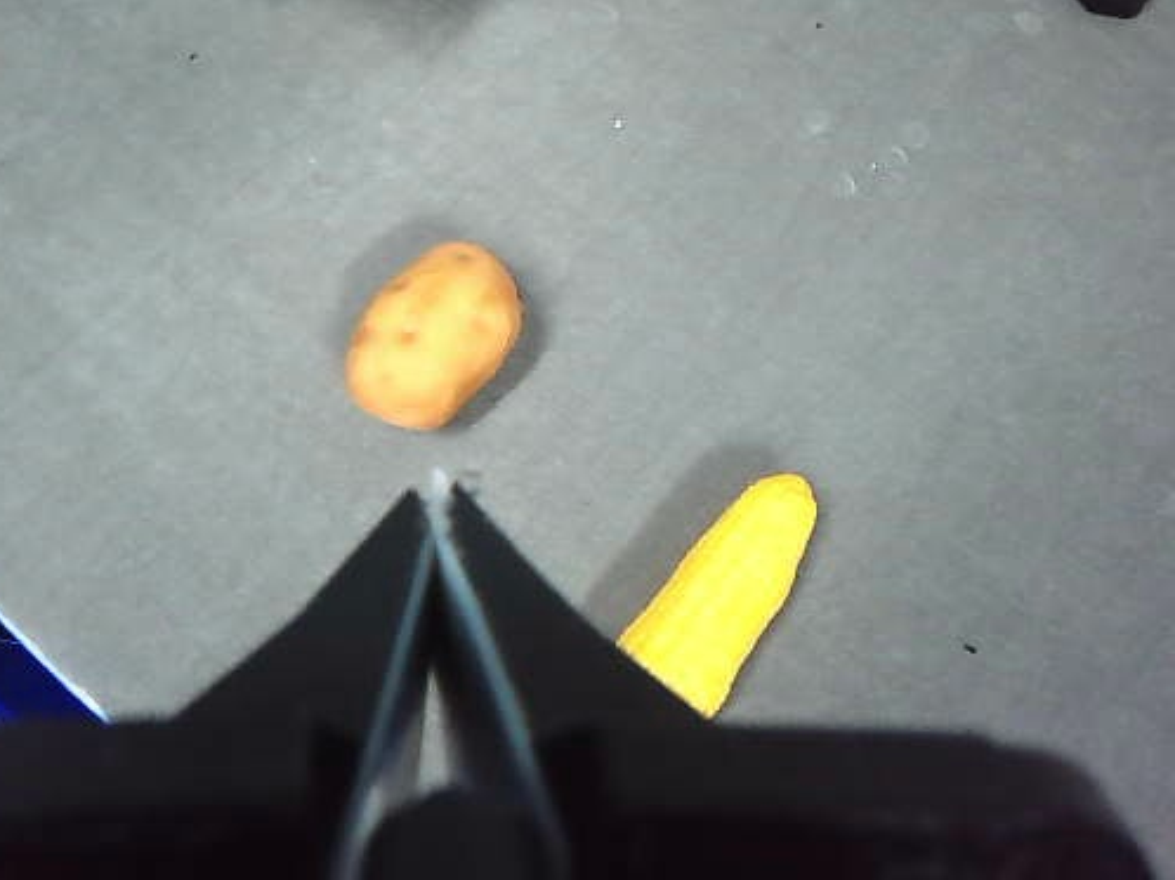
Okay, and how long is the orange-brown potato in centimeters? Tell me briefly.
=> My estimate is 9.0 centimeters.
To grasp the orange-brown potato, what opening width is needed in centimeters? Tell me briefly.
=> That'd be about 6.2 centimeters.
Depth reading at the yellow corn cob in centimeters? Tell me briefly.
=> About 42.0 centimeters from the camera.
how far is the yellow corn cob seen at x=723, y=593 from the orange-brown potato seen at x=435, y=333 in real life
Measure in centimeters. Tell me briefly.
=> Straight line: 15.5 centimeters.
